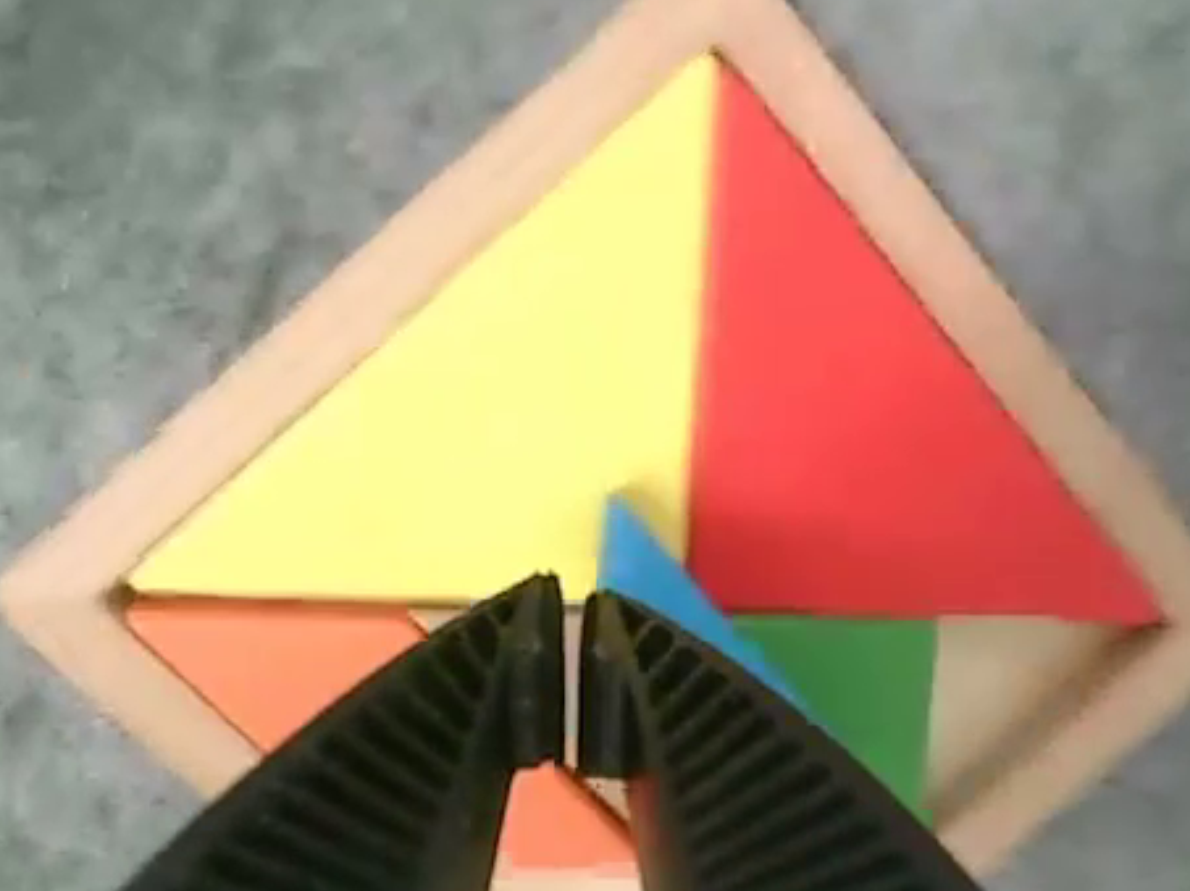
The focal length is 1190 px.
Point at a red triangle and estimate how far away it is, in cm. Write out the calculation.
Location: (868, 482)
Opposite edges: (688, 543), (946, 339)
Span in pixels = √((946 − 688)² + (543 − 339)²) = 329 px
Actual span ≈ 4.3 cm
Distance from the camera = focal length × actual span ÷ span in pixels = 1190 × 4.3 ÷ 329 = 15.6 cm
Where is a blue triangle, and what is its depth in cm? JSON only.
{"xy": [634, 563], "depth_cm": 15.1}
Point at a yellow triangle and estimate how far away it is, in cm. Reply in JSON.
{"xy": [455, 469], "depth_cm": 15.1}
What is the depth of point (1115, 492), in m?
0.17
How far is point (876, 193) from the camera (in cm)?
15.3
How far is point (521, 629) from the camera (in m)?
0.12
